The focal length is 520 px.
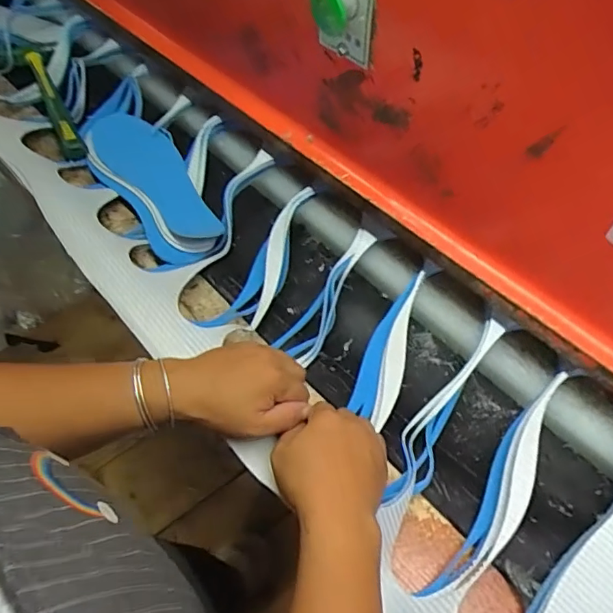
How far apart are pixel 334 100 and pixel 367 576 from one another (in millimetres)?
436

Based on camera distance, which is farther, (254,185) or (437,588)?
(254,185)

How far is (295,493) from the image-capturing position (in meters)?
0.38

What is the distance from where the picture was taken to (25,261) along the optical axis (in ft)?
4.79

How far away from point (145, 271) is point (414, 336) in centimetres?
30.8

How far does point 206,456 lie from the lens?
1.41m

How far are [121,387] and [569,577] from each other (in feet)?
1.31

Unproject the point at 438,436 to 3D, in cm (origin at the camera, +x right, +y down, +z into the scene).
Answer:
(13.0, 12.8, 51.0)

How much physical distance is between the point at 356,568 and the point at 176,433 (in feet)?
3.84

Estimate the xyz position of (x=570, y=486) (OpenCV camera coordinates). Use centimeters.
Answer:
(25.5, 17.3, 50.0)

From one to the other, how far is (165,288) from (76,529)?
309 millimetres

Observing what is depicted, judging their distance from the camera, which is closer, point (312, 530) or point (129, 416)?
point (312, 530)

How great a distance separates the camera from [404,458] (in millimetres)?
494

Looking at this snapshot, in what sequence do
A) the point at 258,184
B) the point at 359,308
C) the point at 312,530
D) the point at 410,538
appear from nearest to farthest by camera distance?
the point at 312,530, the point at 410,538, the point at 359,308, the point at 258,184

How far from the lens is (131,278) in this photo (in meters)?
0.55

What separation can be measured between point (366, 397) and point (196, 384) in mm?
176

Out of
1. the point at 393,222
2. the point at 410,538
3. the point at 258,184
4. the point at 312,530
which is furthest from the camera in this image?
the point at 258,184

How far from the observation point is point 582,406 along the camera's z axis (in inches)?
19.92

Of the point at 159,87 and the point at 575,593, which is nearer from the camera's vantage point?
the point at 575,593

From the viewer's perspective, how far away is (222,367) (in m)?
0.44

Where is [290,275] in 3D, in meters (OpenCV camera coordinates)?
(-0.019, -0.038, 0.625)

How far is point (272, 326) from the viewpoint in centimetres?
57.0

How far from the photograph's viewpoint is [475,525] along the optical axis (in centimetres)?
45.3
